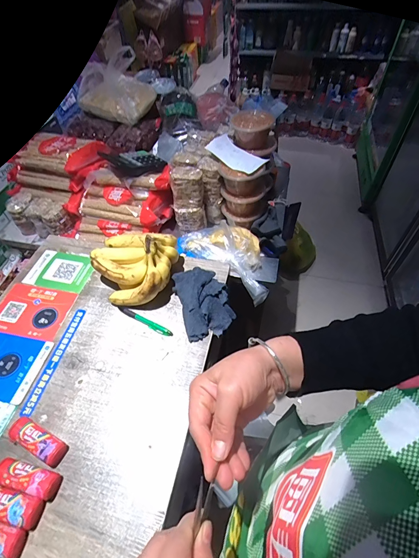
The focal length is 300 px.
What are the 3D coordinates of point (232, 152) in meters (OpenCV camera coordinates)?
(0.060, -0.335, 0.807)

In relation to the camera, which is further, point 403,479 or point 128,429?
point 128,429

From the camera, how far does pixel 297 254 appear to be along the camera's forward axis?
69.31 inches

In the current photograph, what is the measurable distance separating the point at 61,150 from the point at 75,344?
571 mm

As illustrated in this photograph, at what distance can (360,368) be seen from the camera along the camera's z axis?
34.1cm

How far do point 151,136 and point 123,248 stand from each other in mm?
459

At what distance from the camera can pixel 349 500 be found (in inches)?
7.54

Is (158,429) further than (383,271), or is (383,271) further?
(383,271)

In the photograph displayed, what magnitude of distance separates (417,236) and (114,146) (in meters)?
1.438

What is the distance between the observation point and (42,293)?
0.685 metres

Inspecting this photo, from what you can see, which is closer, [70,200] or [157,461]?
[157,461]

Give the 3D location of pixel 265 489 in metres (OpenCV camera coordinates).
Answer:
(0.071, 0.266, 0.385)

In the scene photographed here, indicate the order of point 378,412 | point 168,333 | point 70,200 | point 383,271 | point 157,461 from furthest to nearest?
point 383,271 > point 70,200 > point 168,333 > point 157,461 > point 378,412

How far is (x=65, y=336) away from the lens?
61.8 centimetres

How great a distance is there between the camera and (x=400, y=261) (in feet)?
5.382

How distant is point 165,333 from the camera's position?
0.612 meters

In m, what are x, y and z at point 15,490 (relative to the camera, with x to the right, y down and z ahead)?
(-0.277, 0.302, 0.434)

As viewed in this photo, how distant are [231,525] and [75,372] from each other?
1.180 ft

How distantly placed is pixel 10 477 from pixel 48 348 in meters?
0.219

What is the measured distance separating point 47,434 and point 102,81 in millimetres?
1056

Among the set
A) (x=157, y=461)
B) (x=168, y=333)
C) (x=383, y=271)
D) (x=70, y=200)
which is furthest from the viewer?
(x=383, y=271)

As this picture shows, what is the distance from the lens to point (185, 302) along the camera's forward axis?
617 millimetres

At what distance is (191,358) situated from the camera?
57.9cm
